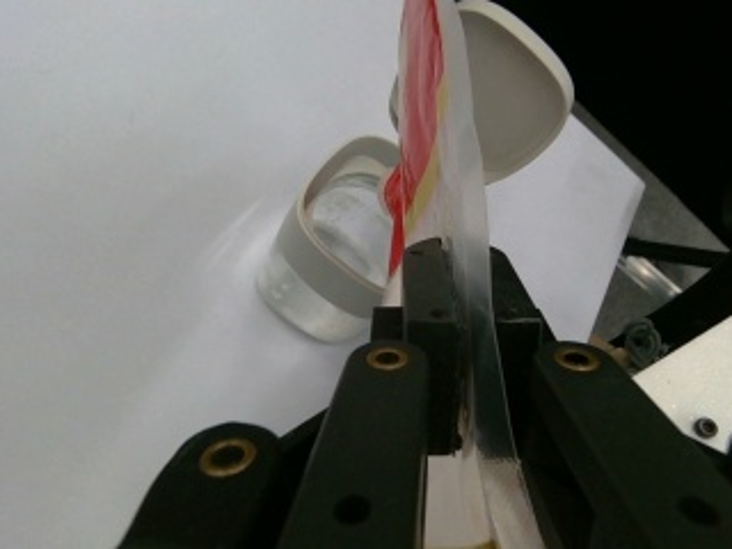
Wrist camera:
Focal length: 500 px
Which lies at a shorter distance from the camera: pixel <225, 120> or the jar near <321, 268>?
The jar near <321, 268>.

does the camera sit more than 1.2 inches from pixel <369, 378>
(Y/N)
Y.

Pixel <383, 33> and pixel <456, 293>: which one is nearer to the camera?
Pixel <456, 293>.

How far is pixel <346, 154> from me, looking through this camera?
9.5 inches.

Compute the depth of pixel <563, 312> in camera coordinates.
15.2 inches.

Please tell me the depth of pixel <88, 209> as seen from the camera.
11.2 inches.

